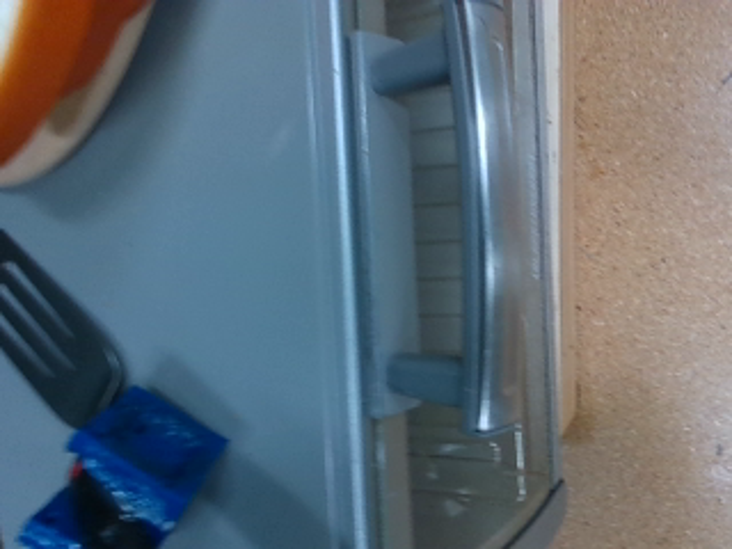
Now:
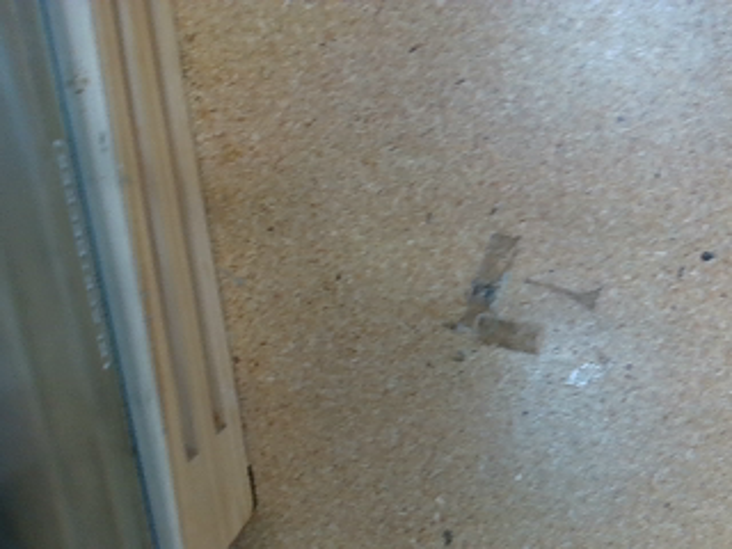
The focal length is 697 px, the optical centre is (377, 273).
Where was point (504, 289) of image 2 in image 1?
out of view
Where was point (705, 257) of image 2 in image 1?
out of view
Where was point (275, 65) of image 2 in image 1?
[639, 119]
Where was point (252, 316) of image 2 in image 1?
[594, 280]
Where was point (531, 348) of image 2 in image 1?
out of view
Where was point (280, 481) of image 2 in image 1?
[598, 394]
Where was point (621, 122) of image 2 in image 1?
out of view
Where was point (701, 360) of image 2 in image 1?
out of view
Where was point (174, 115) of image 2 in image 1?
[571, 145]
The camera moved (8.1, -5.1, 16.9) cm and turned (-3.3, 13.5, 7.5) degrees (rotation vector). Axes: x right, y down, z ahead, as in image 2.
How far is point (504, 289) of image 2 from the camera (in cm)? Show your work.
Match in image 1: out of view, so can't triangulate
Depth ≈ 27.4 cm
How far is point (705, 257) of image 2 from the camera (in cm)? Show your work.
Match in image 1: out of view, so can't triangulate
Depth ≈ 26.0 cm
